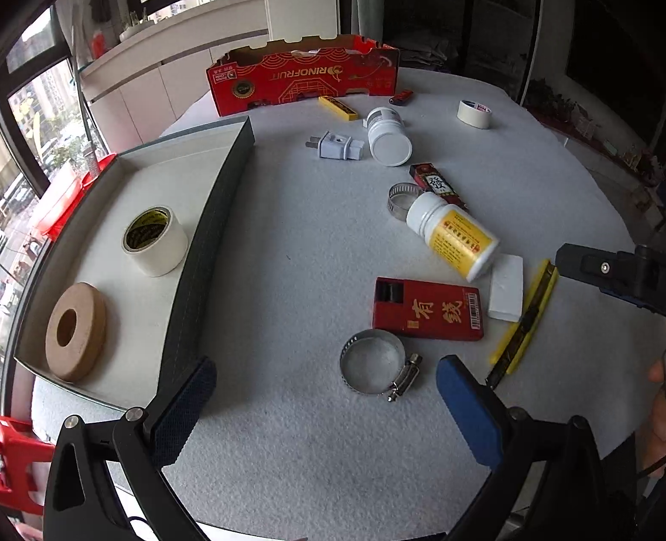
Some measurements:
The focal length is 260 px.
Which one's further back, the glossy red box at (x=426, y=310) or the grainy white table at (x=289, y=256)?

the grainy white table

what depth is the shiny metal hose clamp at (x=372, y=362) at
Answer in cm.

13.7 centimetres

Please report how much more distance separates the camera from the shallow dark-walled tray at (x=213, y=230) than from the cream tape roll at (x=155, y=241). Answer in cm.

2.5 centimetres

Does the spot at (x=311, y=405) appear closer to the camera than the yellow label at (x=454, y=235) in this picture?

yes

In terms of depth, which comes first from the camera: the spot at (x=226, y=215) or the spot at (x=419, y=160)?

the spot at (x=226, y=215)

Does the spot at (x=359, y=165) lie beyond 20 centimetres of the camera?

yes

How much greater is the camera distance to the spot at (x=440, y=104) than to the spot at (x=416, y=171), in cm?

13.4 centimetres

